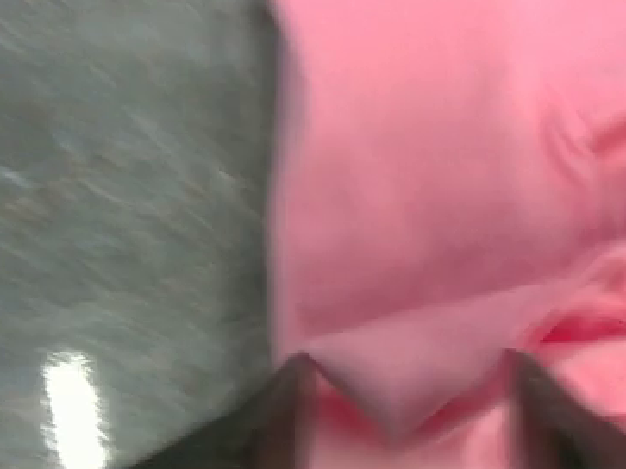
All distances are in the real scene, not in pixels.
What's the length of the vector from the point at (456, 181) to the point at (52, 457)?
Answer: ~14.1 centimeters
Less than 10 centimeters from the camera: is that where the point at (52, 457) is? True or false?
Answer: false
Let me know the depth of the point at (544, 199).
Answer: ~20.4 centimeters
The point at (257, 435) vs the point at (456, 181), which is nearer the lens?
Answer: the point at (257, 435)
farther from camera: the point at (152, 107) or the point at (473, 450)?
Answer: the point at (152, 107)
Check: the point at (621, 168) nearer than 43 centimeters to camera? True or false?
Answer: true
what is distance between the point at (544, 199) and the point at (621, 168)
Answer: ~3.1 centimeters
